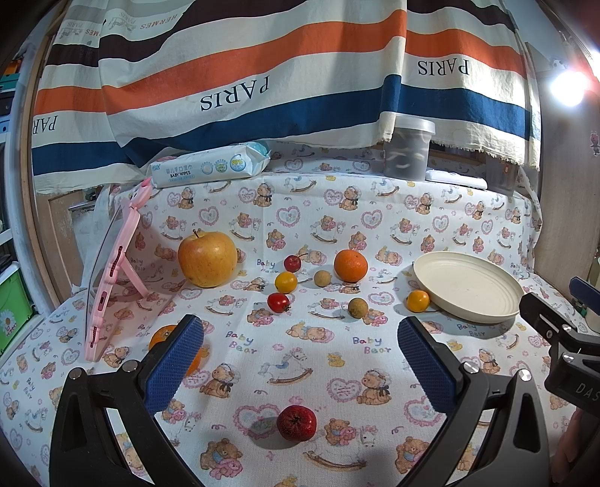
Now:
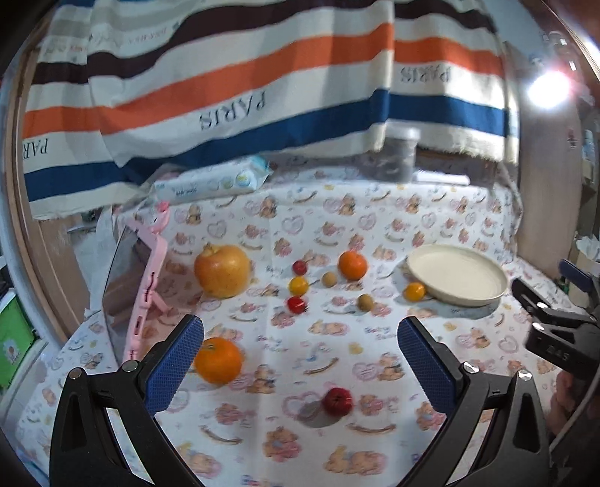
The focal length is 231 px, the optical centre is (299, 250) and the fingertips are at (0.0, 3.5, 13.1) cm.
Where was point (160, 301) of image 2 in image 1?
[140, 284]
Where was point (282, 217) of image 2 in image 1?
[278, 207]
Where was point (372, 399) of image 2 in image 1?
[344, 426]
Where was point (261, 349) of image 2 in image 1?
[227, 346]
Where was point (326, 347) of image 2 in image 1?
[302, 355]
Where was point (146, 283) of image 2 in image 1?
[112, 257]
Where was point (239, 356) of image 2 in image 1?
[203, 351]
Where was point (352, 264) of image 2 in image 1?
[349, 263]
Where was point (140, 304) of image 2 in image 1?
[105, 278]
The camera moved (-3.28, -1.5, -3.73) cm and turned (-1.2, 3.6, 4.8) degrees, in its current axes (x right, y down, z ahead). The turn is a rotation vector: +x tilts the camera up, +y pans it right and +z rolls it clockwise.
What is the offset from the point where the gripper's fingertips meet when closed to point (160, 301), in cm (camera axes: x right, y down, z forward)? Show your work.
In image 1: (140, 284)
Lens distortion: too large to triangulate
Depth ≈ 28.5 cm
Right of the camera ≈ -20.1 cm
Down from the camera ≈ 7.5 cm
From the fingertips = (right, down, depth) - fingertips = (-20.1, 7.5, 28.5) - (0.0, 3.5, 13.1) = (-20.1, 4.0, 15.4) cm
Is that point where the fingertips would close? no
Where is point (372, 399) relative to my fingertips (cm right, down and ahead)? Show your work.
In image 1: (344, 426)
Lens distortion: too large to triangulate
Depth ≈ 17.3 cm
Right of the camera ≈ 6.8 cm
Down from the camera ≈ 13.8 cm
From the fingertips = (right, down, depth) - fingertips = (6.8, 13.8, 17.3) - (0.0, 3.5, 13.1) = (6.8, 10.3, 4.2) cm
Is that point where the fingertips would close? no
